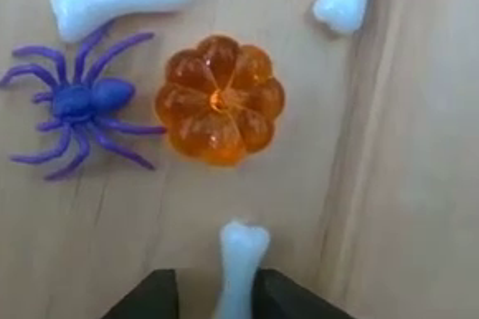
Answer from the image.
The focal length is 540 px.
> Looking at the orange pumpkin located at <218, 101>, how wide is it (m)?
Just about 0.021m.
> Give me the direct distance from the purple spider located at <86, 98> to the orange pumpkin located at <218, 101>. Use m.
My estimate is 0.024m.
